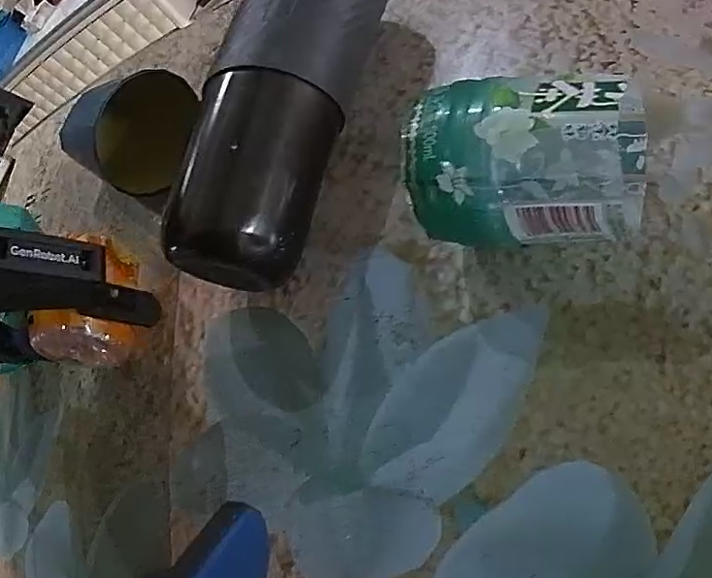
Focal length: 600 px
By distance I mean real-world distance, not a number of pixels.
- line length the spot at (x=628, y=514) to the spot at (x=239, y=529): 14 centimetres
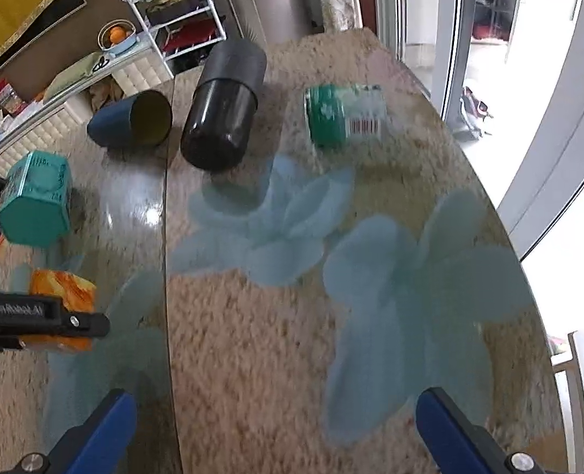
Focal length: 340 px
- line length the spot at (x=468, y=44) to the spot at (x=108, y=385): 124 centimetres
